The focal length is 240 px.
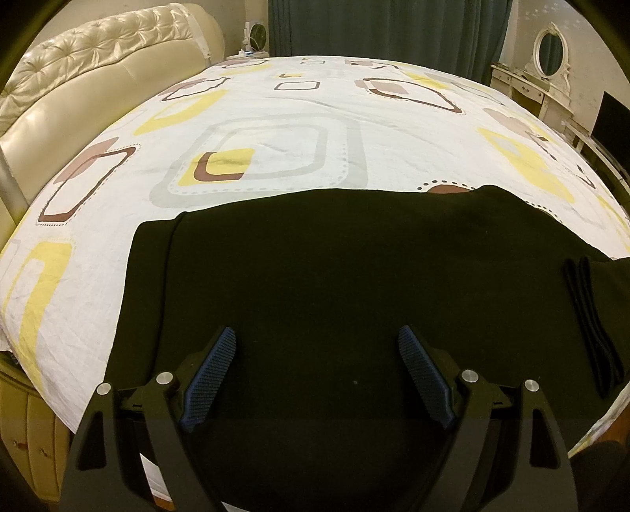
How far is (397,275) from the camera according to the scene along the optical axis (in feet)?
0.417

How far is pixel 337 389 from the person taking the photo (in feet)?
0.307

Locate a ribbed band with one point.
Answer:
(591, 322)

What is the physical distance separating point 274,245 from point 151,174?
24.9 centimetres

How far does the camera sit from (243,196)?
0.679 ft

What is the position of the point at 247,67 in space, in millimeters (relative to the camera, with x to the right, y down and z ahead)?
(-320, -902, 799)

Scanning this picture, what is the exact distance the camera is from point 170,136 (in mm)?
326

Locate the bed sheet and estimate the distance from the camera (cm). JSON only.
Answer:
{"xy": [275, 130], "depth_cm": 29.0}

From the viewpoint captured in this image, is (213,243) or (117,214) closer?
(213,243)

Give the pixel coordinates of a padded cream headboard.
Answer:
(79, 91)

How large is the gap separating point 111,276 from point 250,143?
0.221m

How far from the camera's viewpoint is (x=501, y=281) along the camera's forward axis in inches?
5.08

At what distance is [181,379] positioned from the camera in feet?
0.215

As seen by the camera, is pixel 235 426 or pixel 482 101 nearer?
pixel 235 426

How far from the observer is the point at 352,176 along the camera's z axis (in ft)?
0.714

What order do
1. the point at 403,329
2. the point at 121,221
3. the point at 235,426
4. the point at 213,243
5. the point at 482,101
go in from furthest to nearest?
1. the point at 482,101
2. the point at 121,221
3. the point at 213,243
4. the point at 403,329
5. the point at 235,426

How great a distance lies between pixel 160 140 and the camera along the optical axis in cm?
32.3

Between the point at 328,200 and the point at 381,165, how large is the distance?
0.112 metres

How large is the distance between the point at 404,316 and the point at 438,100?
604 millimetres

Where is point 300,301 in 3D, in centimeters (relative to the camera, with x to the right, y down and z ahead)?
(-0.8, 1.8, 11.7)
